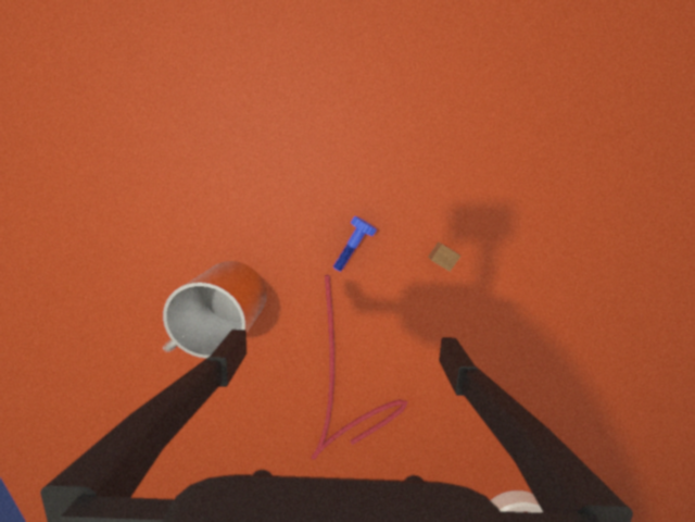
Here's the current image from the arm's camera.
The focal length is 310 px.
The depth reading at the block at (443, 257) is 350mm.
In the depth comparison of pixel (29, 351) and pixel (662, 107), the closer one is pixel (662, 107).
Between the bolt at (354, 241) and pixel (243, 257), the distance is 134mm.
